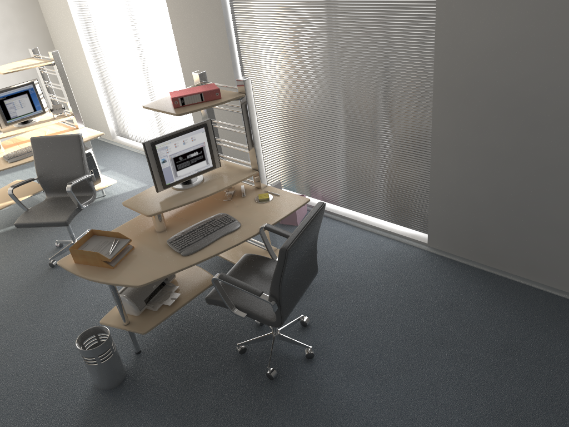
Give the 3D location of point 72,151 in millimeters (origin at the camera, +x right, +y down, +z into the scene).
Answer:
(-1875, -548, 4359)

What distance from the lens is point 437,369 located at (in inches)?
119

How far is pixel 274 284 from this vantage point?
8.71 feet

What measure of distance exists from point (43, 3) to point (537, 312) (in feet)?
21.9

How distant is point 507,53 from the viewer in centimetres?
293

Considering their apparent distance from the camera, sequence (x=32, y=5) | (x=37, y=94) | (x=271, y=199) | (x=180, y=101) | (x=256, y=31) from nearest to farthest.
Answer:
(x=180, y=101) < (x=271, y=199) < (x=256, y=31) < (x=37, y=94) < (x=32, y=5)

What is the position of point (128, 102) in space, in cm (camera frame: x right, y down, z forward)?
(-199, -142, 628)

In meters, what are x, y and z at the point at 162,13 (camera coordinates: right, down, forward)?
(-1.28, -2.10, 5.19)

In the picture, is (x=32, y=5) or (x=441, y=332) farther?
(x=32, y=5)

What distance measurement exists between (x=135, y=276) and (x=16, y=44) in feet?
16.5

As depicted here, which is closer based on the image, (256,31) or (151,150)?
(151,150)

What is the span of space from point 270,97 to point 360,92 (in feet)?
3.30

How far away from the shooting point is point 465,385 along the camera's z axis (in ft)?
9.50

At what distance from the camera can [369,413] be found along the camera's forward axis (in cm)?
281

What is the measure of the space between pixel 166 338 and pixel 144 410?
59 cm

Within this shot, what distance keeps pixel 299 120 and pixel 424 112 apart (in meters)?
1.24

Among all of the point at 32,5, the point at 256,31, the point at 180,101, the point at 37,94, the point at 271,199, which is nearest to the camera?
the point at 180,101

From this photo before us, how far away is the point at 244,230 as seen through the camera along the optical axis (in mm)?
3258

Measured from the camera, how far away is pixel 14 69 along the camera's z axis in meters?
4.93

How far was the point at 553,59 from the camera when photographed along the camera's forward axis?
2.77 metres

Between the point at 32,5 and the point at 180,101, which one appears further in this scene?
the point at 32,5

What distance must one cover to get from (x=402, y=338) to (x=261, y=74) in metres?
2.61

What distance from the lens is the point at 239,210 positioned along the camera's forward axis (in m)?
3.48
